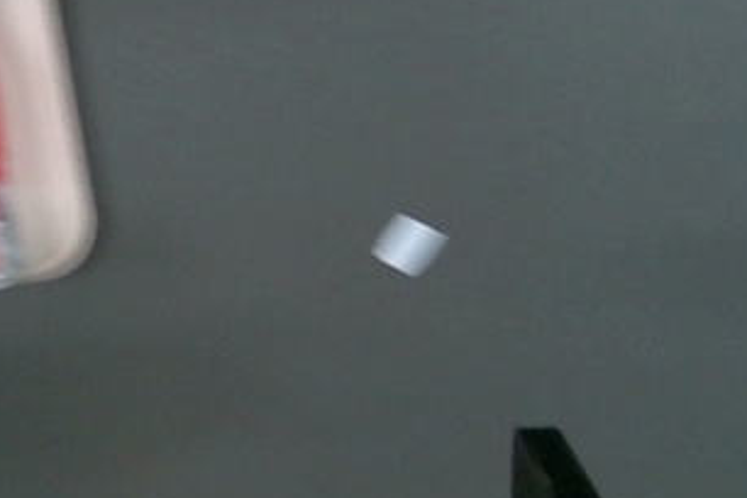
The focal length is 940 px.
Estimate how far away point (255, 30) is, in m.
0.525
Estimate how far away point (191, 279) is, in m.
0.542
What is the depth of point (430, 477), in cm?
55.3
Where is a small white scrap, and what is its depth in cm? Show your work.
Position in the image: (406, 242)
Endpoints: (381, 229), (433, 261)
Size in the image = √((433 − 381)² + (261 − 229)²) = 61 px
Actual size ≈ 3.5 cm
Depth = focal length × actual size ÷ size in the image = 940 × 3.5 ÷ 61 = 53.9 cm
